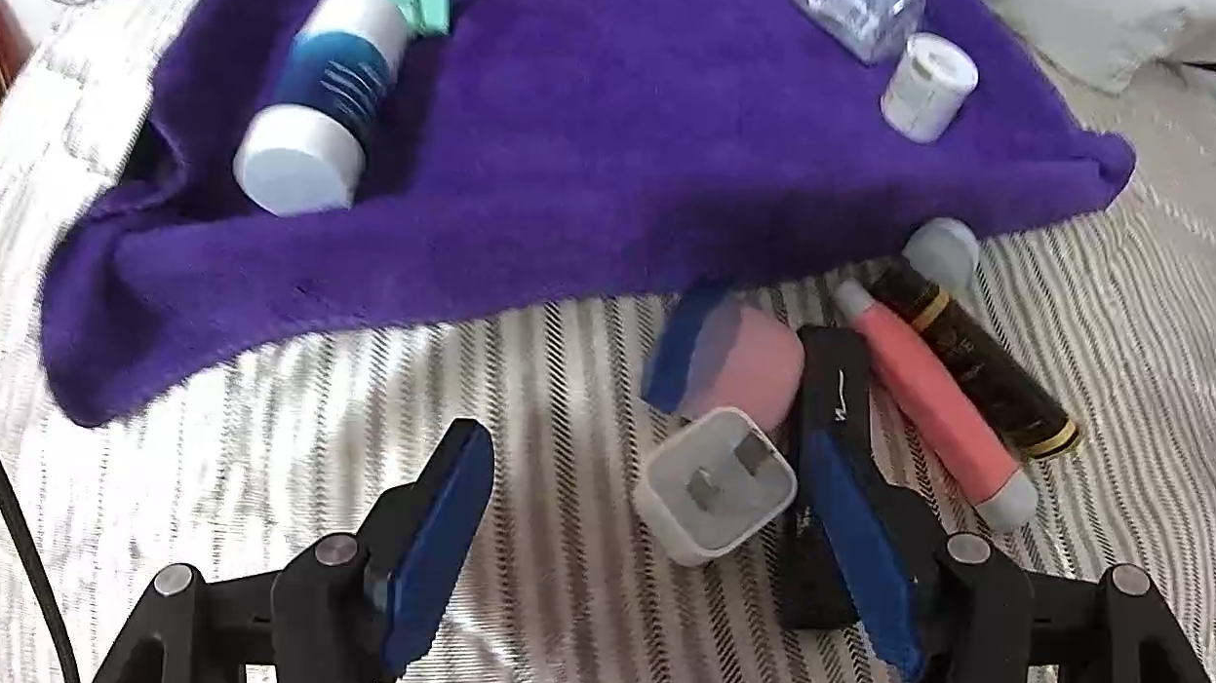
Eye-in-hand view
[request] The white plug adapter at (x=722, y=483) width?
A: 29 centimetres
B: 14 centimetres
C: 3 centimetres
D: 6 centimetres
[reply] C
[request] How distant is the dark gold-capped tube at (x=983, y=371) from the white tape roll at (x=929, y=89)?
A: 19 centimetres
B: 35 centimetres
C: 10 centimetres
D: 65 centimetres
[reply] C
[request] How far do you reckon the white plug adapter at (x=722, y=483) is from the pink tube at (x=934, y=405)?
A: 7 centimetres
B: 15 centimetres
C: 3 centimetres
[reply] A
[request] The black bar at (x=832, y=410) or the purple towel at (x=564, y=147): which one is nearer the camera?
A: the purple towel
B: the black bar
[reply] B
